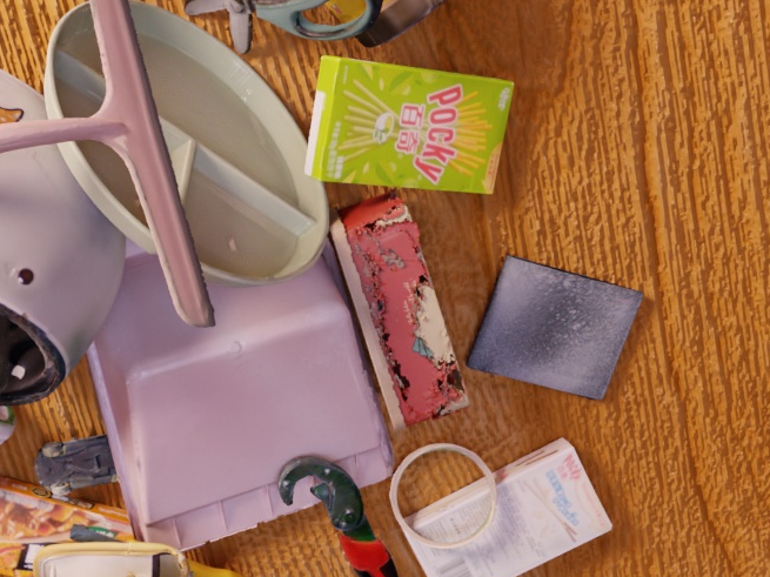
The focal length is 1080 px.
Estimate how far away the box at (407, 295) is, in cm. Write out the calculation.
Opposite edges: (364, 201), (434, 419)
Real span ≈ 17.3 cm
Span in pixels = √((434 - 364)² + (419 - 201)²) = 229 px
Depth = focal length × real span / span in pixels = 1080 × 17.3 / 229 = 81.6 cm
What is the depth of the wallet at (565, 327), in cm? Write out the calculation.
Opposite edges: (485, 310), (622, 349)
Real span ≈ 11.4 cm
Span in pixels = √((622 - 485)² + (349 - 310)²) = 142 px
Depth = focal length × real span / span in pixels = 1080 × 11.4 / 142 = 86.7 cm
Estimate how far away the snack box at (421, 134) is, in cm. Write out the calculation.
Opposite edges: (312, 116), (503, 143)
Real span ≈ 14.0 cm
Span in pixels = √((503 - 312)² + (143 - 116)²) = 193 px
Depth = focal length × real span / span in pixels = 1080 × 14.0 / 193 = 78.3 cm
